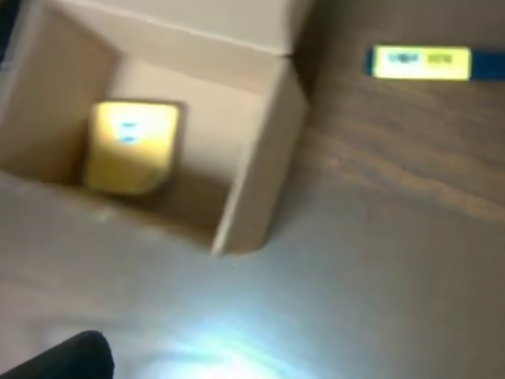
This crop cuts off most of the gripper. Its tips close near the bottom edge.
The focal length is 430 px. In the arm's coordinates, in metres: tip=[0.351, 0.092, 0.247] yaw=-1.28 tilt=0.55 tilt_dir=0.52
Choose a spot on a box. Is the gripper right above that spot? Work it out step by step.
Box: at (257, 170)
Spot straight below the gripper: (357, 282)
Gap right in the picture ≈ -0.065 m
Gap up in the picture ≈ 0.080 m
Picture right, in the arm's axes = (cos(yaw), sin(yaw)) = (cos(-1.28), sin(-1.28)) = (0.287, -0.958)
Picture up, in the arm's axes = (-sin(yaw), cos(yaw)) = (0.958, 0.287)
Move = gap right * picture right + gap up * picture up = -0.065 * (0.287, -0.958) + 0.080 * (0.958, 0.287) = (0.058, 0.085) m
Target = tip + move = (0.351, 0.092) + (0.058, 0.085) = (0.409, 0.177) m
Distance to move = sqrt(0.058^2 + 0.085^2) = 0.103 m
Lined up (within 0.02 m)? 0.103 >= 0.02, so no
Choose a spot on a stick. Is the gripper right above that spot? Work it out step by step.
Stick: at (442, 62)
Spot straight below the gripper: (357, 282)
Gap right in the picture ≈ 0.068 m
Gap up in the picture ≈ 0.176 m
Picture right, in the arm's axes = (cos(yaw), sin(yaw)) = (cos(-1.28), sin(-1.28)) = (0.287, -0.958)
Picture up, in the arm's axes = (-sin(yaw), cos(yaw)) = (0.958, 0.287)
Move = gap right * picture right + gap up * picture up = 0.068 * (0.287, -0.958) + 0.176 * (0.958, 0.287) = (0.188, -0.015) m
Target = tip + move = (0.351, 0.092) + (0.188, -0.015) = (0.539, 0.077) m
Distance to move = sqrt(0.188^2 + (-0.015)^2) = 0.189 m
Lined up (within 0.02 m)? 0.189 >= 0.02, so no
